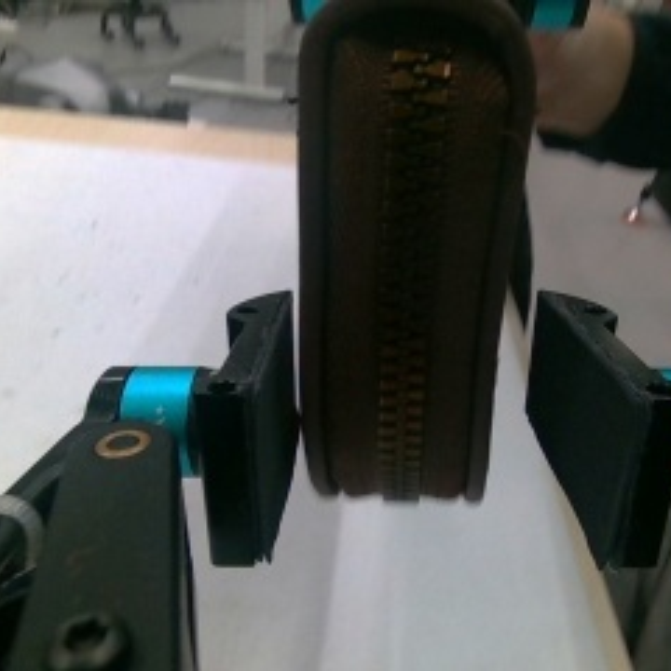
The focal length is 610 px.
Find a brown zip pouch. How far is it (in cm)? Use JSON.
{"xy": [415, 65], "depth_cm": 7.7}
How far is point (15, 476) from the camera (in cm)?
21.8
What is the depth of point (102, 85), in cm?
180.9
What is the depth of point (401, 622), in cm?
19.1
